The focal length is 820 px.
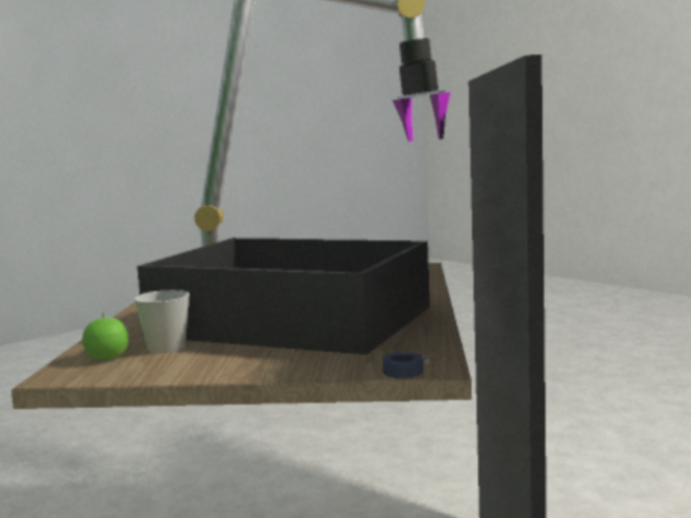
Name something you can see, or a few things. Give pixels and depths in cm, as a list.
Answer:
- cup (164,319): 123.6 cm

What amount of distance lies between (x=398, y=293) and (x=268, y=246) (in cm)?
35.3

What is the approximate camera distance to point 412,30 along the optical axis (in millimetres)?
1671

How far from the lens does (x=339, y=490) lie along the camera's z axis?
88.26 inches

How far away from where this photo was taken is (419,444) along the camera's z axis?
2.520 metres

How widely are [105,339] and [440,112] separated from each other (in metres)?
0.832

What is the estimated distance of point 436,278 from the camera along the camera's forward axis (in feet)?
5.601

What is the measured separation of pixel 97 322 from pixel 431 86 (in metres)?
0.839

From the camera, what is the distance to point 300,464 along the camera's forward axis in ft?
7.932

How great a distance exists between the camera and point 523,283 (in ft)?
3.508

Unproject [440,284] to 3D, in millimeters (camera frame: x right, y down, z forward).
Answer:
(191, 51, 1647)

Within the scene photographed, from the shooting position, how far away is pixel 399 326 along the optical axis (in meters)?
1.320

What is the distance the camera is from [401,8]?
1.654 metres

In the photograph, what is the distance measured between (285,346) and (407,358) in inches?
8.54

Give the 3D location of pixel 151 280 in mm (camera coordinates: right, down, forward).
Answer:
(-314, 34, 1326)
